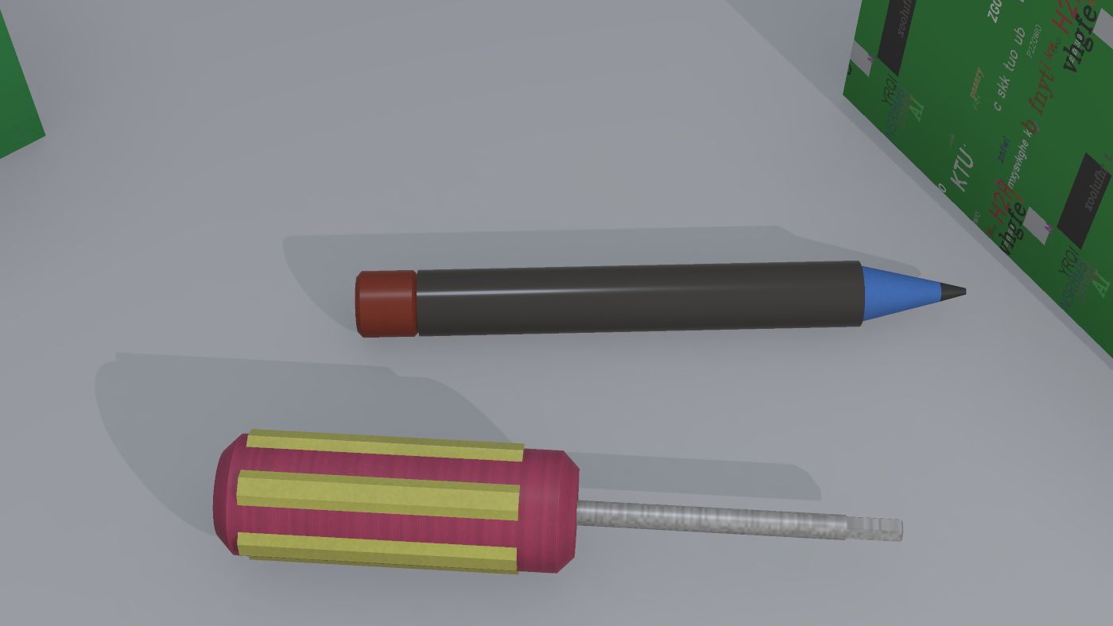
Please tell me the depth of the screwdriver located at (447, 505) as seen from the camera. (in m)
Its depth is about 0.298 meters.

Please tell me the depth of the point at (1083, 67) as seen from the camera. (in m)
Its depth is about 0.309 meters.

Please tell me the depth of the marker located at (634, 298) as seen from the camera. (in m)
Its depth is about 0.337 meters.

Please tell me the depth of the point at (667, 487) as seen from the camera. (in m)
Its depth is about 0.326 meters.

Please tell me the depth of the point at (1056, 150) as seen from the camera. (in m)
Its depth is about 0.327 meters.

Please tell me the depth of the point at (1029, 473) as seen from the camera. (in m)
Its depth is about 0.328 meters.

